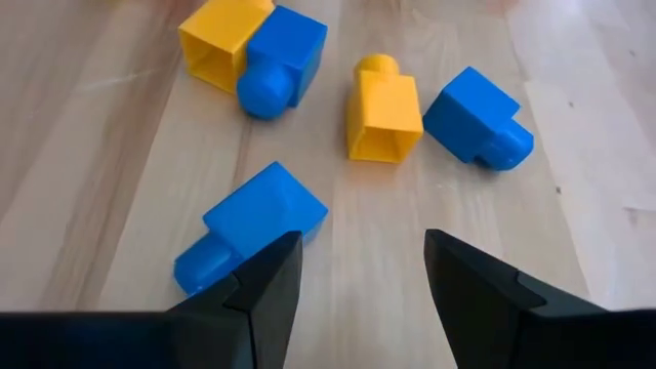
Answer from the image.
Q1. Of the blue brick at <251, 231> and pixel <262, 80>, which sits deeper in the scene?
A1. pixel <262, 80>

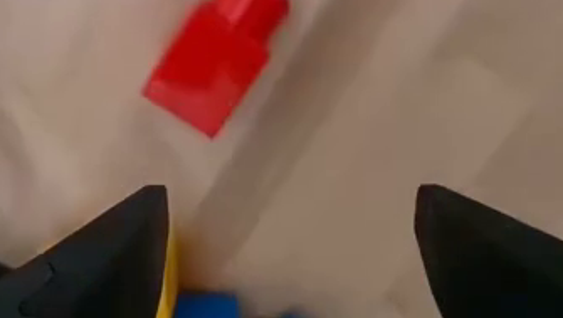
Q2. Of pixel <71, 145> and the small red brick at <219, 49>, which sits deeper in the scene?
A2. pixel <71, 145>

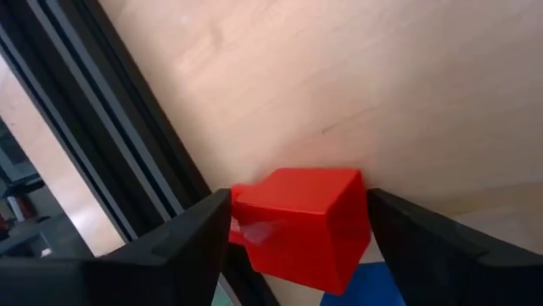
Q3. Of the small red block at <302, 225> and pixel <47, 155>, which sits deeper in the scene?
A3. pixel <47, 155>

